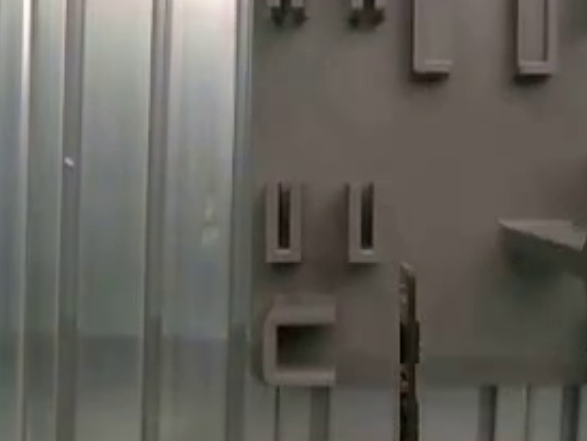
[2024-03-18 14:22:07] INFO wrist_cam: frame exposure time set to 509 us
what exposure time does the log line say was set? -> the log says the exposure time was set to 509 us.
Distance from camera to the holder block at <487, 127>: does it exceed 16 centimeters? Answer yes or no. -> yes
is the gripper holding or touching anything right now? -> nothing that i can see
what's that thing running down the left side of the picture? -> it's a shiny silver surface with vertical ridges, like ribbed or corrugated metal.
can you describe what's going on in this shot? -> a flat grey panel with several slotted, raised holders sits in front of a silvery surface with vertical ridges. there's a c-shaped bracket near the bottom of the panel and a wedge-like piece sticking out on the right. the image is a bit blurry and dim.
